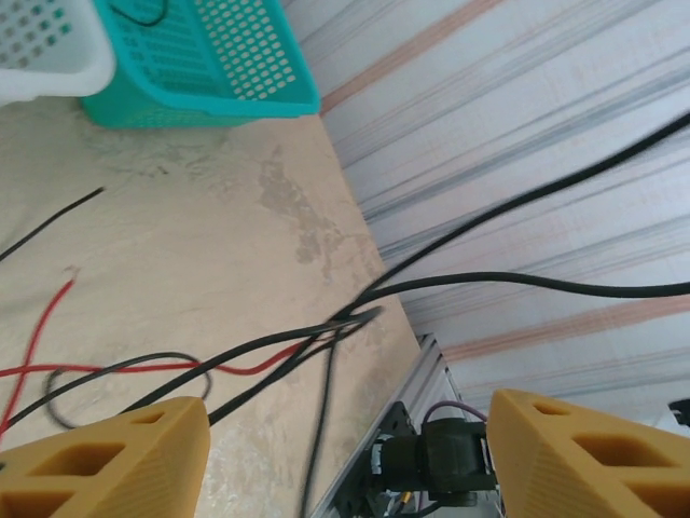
Estimate the camera's range to the point at (x=548, y=286).
Answer: 681mm
Taking 520mm as the threshold, is the point at (x=140, y=213) beyond it from the camera? True or false?
Answer: false
How far back from the lens is the point at (x=177, y=68)?
Answer: 468mm
The point at (x=305, y=376) is how far from the camera?
Answer: 483mm
what is distance of the point at (x=182, y=352) to the camera
Answer: 366mm
